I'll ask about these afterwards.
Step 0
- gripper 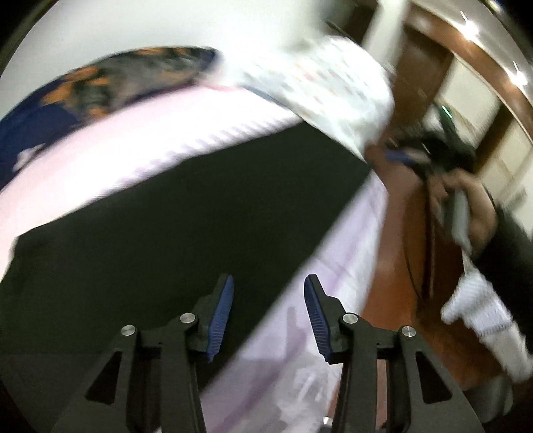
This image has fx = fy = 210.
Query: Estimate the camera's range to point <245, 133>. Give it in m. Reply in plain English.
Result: Looks like 0.321 m.
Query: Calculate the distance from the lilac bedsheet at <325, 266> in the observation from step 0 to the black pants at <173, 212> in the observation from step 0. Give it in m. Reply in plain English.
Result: 0.158 m
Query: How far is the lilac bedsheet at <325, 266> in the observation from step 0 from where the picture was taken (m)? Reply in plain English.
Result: 0.190 m, roughly.
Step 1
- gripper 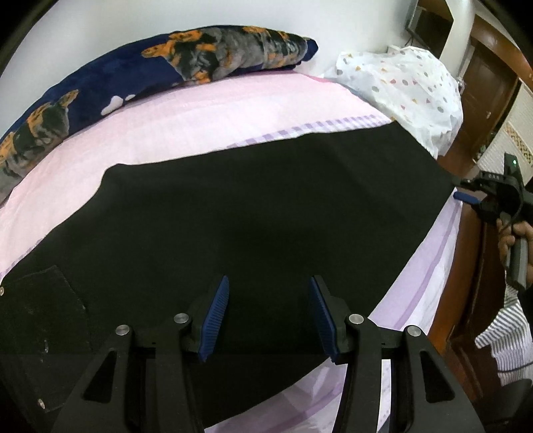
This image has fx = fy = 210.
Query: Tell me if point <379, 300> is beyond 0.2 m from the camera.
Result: No
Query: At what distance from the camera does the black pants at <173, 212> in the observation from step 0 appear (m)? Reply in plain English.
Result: I'd estimate 0.188 m.
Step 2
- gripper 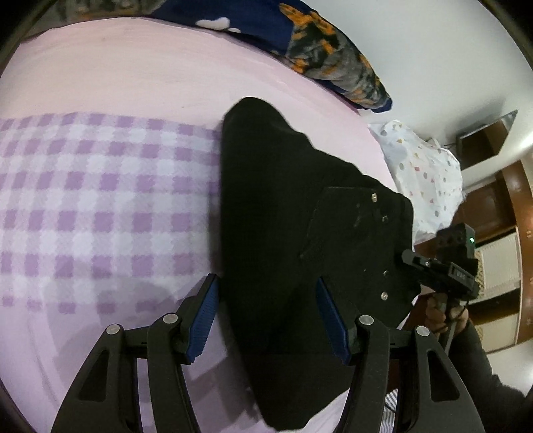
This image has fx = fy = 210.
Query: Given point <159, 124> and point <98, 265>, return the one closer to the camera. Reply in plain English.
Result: The nearer one is point <98, 265>.
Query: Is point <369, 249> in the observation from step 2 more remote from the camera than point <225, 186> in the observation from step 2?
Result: Yes
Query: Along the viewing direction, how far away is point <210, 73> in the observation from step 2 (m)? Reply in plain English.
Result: I'd estimate 0.181 m.
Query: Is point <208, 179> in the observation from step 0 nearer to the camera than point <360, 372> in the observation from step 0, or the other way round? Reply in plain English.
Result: Point <360, 372> in the observation from step 0 is closer to the camera.
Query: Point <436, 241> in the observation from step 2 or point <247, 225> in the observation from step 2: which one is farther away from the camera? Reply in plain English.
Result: It's point <436, 241> in the observation from step 2.
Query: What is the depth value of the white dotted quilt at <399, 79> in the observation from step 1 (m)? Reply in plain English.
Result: Around 0.569 m.
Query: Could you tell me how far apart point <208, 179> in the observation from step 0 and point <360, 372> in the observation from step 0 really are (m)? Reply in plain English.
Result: Around 0.229 m, point to point.
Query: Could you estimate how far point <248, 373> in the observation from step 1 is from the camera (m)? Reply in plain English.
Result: 0.102 m.
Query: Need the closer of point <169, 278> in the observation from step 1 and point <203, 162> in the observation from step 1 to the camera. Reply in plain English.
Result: Point <169, 278> in the observation from step 1 is closer to the camera.
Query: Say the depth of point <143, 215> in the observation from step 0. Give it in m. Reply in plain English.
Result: Close to 0.176 m.
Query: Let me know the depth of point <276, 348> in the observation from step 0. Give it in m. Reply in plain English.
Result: Its depth is about 0.135 m.
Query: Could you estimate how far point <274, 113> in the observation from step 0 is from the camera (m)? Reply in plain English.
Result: That's 0.429 m.
